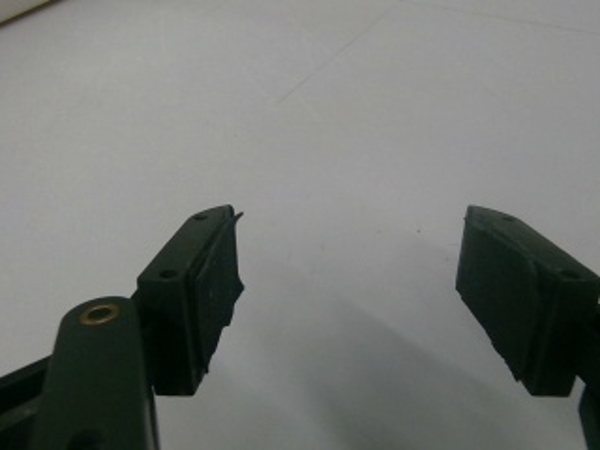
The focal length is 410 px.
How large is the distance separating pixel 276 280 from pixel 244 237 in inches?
0.95

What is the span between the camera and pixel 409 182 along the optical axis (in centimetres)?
16.2

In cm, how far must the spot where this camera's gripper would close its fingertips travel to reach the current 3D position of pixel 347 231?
3.9

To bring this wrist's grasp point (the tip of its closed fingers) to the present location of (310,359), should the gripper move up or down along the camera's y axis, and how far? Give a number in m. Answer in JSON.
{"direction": "down", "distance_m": 0.034}

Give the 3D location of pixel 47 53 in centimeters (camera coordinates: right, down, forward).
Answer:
(-17.2, -11.7, 28.2)

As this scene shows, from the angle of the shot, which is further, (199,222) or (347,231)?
(347,231)

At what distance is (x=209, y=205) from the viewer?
16.9 cm

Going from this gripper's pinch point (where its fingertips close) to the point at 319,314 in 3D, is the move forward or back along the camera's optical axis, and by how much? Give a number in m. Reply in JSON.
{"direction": "forward", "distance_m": 0.019}

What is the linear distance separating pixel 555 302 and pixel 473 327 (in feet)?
0.191

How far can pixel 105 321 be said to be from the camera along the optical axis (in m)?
0.067

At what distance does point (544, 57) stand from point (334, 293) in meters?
0.176

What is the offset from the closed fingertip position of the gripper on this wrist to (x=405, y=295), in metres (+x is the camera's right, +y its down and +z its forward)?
(0.021, 0.016, 0.019)

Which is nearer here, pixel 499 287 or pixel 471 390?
pixel 499 287

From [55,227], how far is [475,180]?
172 millimetres

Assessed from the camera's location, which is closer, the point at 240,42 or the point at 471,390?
the point at 471,390

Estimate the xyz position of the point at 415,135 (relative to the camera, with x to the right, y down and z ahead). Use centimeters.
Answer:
(5.2, -4.0, 18.0)

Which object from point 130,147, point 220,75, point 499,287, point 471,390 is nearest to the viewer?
point 499,287

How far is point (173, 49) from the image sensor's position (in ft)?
0.865

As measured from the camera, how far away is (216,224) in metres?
0.091

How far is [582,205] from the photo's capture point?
0.473 feet

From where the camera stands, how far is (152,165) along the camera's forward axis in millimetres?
190

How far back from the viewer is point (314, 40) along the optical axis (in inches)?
9.76

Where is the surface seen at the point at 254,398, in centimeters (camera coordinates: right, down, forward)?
(-1.3, 5.0, 11.7)

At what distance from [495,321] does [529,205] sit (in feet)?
0.270

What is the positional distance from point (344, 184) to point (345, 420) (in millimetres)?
90

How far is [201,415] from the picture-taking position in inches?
4.56

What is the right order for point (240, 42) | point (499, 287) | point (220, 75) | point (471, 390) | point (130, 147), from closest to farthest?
point (499, 287)
point (471, 390)
point (130, 147)
point (220, 75)
point (240, 42)
